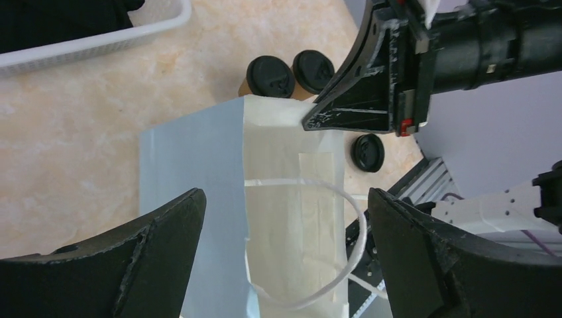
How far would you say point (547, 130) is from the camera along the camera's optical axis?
64.4cm

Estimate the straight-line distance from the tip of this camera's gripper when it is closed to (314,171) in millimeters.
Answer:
160

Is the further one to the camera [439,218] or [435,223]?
[439,218]

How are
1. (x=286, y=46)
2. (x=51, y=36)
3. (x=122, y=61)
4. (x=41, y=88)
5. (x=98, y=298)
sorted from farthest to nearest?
(x=286, y=46), (x=122, y=61), (x=41, y=88), (x=51, y=36), (x=98, y=298)

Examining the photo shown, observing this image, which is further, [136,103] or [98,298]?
[136,103]

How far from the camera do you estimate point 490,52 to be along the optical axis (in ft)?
0.64

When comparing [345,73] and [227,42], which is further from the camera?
[227,42]

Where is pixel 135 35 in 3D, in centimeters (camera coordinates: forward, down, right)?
(38.4, -16.8, -20.4)

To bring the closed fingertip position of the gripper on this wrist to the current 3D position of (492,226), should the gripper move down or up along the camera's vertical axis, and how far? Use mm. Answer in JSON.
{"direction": "down", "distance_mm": 87}

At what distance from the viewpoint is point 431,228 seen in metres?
0.09

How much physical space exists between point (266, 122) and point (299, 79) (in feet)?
0.98

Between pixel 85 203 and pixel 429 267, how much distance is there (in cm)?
45.8

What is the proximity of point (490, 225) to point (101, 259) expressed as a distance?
54.0cm

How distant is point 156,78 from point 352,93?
0.39 meters

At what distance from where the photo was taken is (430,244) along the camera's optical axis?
0.09 m

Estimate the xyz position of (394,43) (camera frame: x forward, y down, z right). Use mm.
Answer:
(191, -78, 73)

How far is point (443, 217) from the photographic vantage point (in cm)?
53.2

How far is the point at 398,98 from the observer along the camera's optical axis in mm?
216

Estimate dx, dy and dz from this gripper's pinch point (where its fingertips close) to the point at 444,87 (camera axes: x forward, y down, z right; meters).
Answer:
(0.066, -0.073, 0.120)

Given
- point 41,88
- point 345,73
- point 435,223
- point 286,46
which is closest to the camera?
point 435,223

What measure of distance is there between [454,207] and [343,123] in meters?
0.38

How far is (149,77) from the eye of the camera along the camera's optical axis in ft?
1.59

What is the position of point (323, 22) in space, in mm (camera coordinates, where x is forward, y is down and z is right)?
(732, -350, 96)

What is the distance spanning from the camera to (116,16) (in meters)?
0.39

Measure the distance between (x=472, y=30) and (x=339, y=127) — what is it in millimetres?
122

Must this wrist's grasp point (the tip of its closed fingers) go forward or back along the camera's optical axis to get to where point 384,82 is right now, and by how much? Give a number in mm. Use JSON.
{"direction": "forward", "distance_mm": 75}

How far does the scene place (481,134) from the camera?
751 mm
